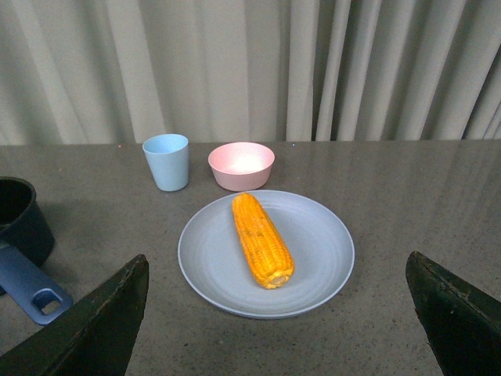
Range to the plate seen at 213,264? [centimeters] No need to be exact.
Roughly 40 centimeters from the viewpoint.

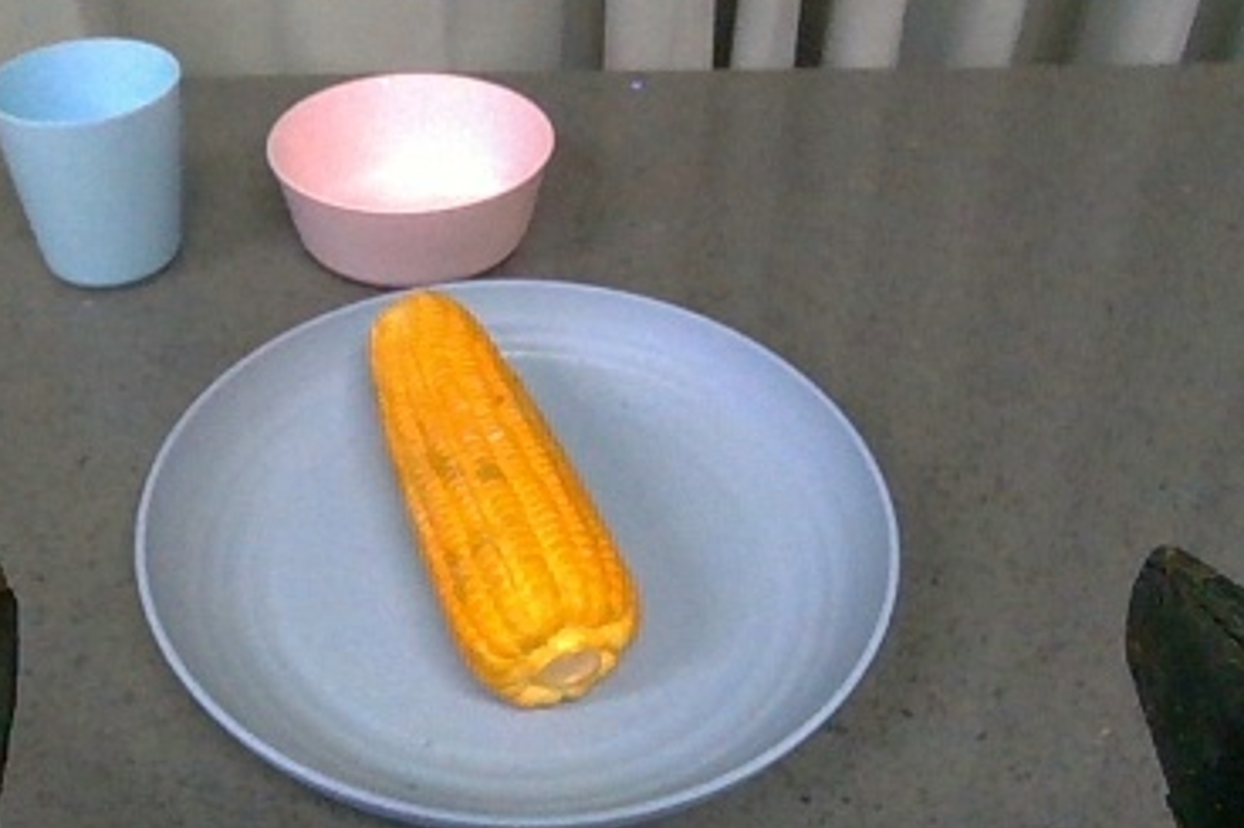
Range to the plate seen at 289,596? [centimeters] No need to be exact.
Roughly 40 centimeters from the viewpoint.

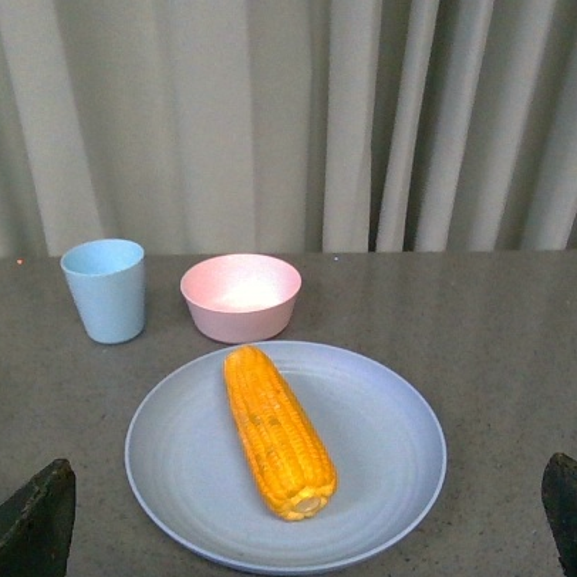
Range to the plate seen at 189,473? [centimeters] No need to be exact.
Roughly 40 centimeters from the viewpoint.

